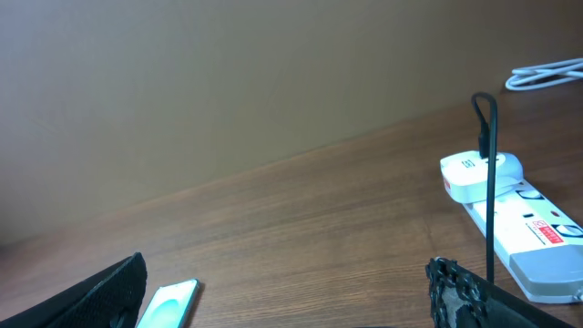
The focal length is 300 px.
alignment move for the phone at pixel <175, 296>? Left: 0.146 m; down: 0.240 m.
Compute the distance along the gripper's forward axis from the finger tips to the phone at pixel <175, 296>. 0.198 m.
